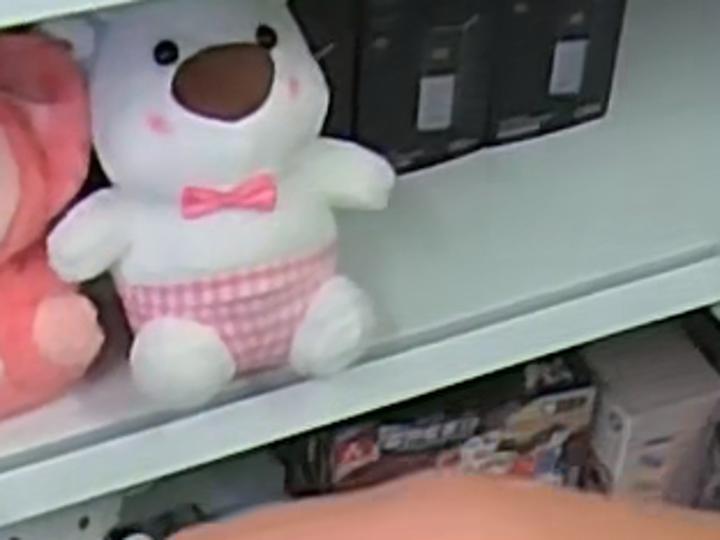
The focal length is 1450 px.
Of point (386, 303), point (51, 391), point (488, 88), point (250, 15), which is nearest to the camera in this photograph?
point (250, 15)

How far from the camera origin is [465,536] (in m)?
0.24

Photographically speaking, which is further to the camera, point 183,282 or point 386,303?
point 386,303

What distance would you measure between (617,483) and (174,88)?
2.015ft

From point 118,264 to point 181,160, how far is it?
3.08 inches

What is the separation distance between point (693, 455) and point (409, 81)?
0.46m

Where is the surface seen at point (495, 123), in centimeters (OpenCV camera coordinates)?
(10.0, -10.8, 107.6)

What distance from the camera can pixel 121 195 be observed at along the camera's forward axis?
778 millimetres

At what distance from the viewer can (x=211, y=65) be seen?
75.0 centimetres

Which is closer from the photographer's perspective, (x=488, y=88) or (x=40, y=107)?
(x=40, y=107)

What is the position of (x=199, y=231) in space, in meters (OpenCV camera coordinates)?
(-0.086, -0.020, 0.779)

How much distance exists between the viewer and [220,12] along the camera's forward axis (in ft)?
2.44

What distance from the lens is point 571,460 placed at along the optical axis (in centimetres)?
118.1

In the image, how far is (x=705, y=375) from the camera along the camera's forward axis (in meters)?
1.23

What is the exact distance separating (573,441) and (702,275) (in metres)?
0.22

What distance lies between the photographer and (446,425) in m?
1.11

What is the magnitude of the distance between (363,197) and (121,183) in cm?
14.0

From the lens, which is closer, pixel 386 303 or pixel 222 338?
pixel 222 338

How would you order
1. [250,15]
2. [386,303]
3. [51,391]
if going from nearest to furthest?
[250,15] → [51,391] → [386,303]

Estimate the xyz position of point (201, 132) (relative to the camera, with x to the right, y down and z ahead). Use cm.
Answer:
(-8.1, -7.1, 75.2)

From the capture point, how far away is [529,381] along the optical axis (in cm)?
113.2

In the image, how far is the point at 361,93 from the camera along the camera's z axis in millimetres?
981

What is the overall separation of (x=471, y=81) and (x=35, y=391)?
1.297 ft
